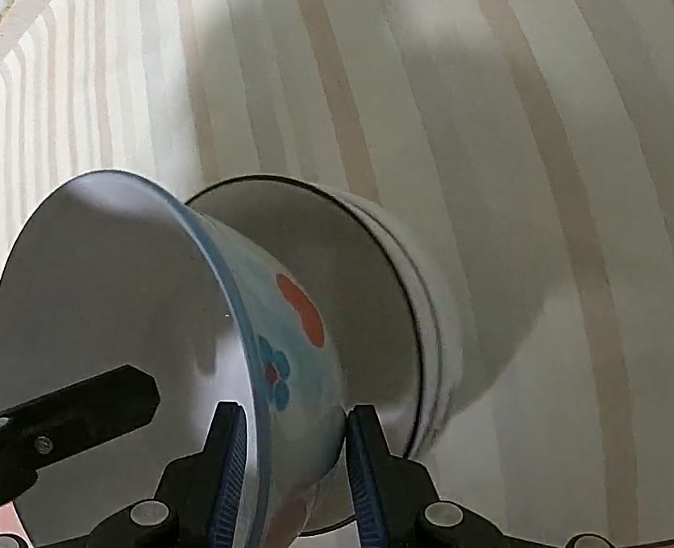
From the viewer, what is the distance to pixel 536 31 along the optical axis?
0.559 ft

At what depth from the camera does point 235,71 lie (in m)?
0.248

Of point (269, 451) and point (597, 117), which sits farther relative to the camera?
point (597, 117)

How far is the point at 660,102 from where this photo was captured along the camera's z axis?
0.484ft

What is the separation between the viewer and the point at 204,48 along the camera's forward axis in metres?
0.259

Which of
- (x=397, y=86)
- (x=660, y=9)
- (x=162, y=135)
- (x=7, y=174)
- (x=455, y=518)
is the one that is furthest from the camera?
(x=7, y=174)

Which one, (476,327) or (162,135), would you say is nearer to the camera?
(476,327)

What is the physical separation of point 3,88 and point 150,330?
0.438 meters

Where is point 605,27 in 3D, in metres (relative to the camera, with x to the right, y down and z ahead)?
(0.107, -0.096, 0.156)

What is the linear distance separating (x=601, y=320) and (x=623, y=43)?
0.106 metres

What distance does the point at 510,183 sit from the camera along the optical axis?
18.0 cm

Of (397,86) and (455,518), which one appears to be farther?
(397,86)

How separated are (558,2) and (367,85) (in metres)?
0.093

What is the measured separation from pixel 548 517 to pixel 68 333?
0.201 m

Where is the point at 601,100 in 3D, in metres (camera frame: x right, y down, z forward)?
(0.101, -0.065, 0.159)

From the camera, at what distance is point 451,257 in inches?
7.59

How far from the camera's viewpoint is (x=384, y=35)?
0.204 meters

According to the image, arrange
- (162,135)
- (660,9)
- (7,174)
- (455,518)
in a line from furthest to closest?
(7,174)
(162,135)
(660,9)
(455,518)

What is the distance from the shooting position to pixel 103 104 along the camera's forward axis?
31.1 centimetres

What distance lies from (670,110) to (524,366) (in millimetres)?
113

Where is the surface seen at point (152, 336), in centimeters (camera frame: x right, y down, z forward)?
(-6.8, 2.3, 17.4)

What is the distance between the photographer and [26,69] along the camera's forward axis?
1.273 feet

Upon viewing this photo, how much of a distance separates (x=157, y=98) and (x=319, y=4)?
0.122 meters
